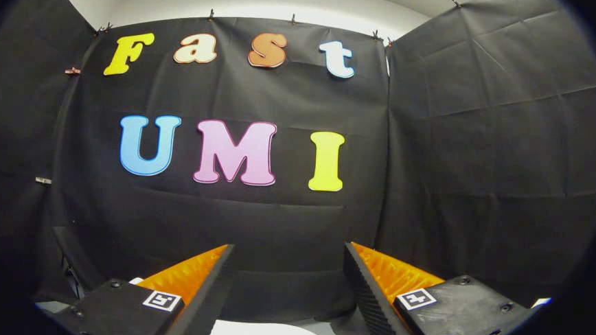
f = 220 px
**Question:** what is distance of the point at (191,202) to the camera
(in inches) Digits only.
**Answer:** 34.0

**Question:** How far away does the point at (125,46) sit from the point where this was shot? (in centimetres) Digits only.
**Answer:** 84.3

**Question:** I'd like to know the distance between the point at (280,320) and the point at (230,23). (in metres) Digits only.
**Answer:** 1.898

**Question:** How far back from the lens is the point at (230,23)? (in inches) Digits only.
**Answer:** 39.7

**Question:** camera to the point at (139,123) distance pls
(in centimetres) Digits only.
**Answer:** 83.9

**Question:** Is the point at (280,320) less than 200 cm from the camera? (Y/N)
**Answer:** Y

